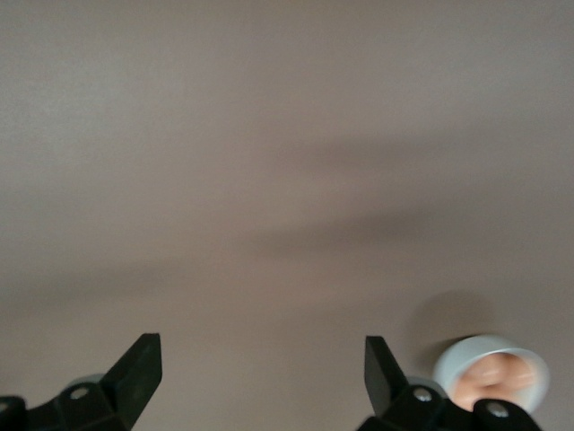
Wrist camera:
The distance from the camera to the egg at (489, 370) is 15.7 in.
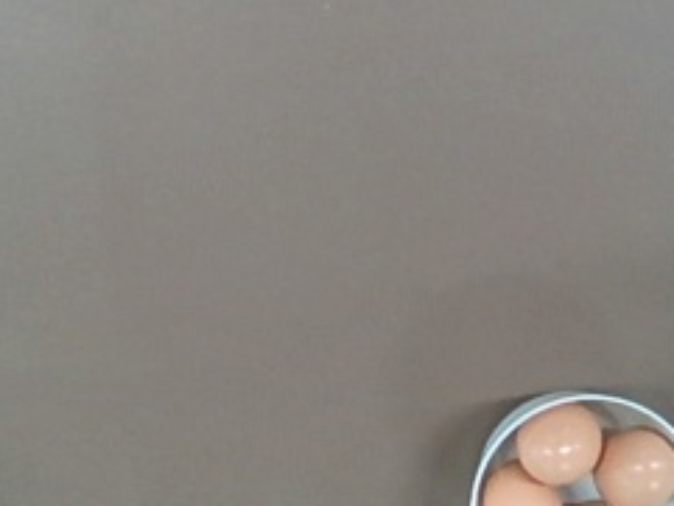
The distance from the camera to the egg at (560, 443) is 21.4 in.
